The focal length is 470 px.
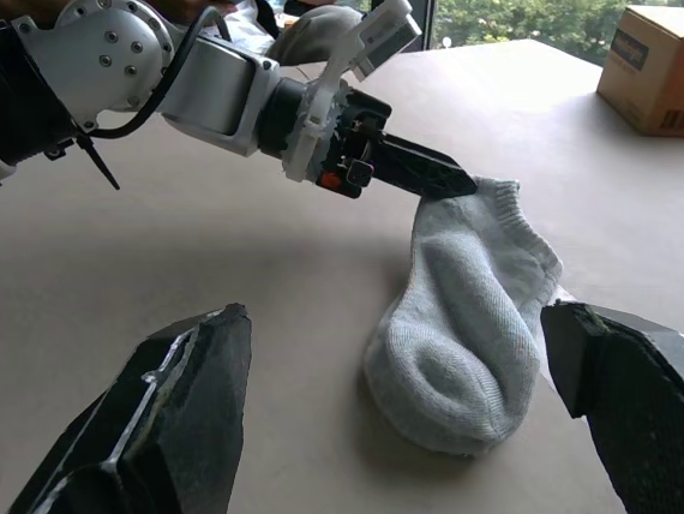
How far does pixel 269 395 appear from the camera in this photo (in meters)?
0.220

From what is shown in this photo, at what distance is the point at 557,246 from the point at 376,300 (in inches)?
5.19

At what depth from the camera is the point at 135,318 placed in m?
0.266

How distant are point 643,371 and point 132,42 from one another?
0.269 meters

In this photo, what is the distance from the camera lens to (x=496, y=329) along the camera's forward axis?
0.218m

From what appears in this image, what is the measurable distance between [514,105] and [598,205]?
20.8cm

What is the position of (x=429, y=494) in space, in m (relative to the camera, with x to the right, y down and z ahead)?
(0.034, 0.093, 0.181)

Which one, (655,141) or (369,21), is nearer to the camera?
(369,21)

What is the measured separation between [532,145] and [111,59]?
0.344 metres

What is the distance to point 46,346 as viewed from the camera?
0.826 feet

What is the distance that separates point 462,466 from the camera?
18.8 cm

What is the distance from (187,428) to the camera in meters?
0.067

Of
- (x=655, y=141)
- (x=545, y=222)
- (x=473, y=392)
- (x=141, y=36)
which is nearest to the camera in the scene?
(x=473, y=392)

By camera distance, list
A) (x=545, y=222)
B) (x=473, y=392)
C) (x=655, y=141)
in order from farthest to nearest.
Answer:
(x=655, y=141)
(x=545, y=222)
(x=473, y=392)

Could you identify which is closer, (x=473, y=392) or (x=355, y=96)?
(x=473, y=392)

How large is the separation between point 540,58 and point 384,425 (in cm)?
62.6

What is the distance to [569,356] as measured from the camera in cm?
8.9

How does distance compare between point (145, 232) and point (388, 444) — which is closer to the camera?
point (388, 444)

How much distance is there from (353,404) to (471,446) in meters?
0.055

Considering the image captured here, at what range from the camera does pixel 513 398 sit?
19.9cm

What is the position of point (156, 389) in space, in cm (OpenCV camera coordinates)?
(-2.6, 1.9, 6.7)

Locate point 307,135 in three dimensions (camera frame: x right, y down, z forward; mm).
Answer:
(-20, -72, 280)

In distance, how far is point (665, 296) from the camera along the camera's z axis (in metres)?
0.264
